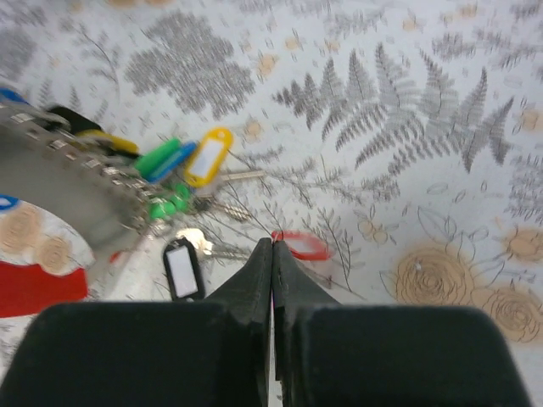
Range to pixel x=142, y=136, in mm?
Roughly 255mm from the viewpoint.
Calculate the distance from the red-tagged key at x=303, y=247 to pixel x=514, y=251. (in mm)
I get 117mm.
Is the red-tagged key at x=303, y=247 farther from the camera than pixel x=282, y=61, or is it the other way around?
Pixel x=282, y=61, by depth.
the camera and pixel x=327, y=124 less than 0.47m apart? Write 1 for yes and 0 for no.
1
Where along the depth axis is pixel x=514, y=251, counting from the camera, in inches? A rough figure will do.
Depth: 7in.
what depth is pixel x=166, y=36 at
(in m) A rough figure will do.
Depth: 0.29m.
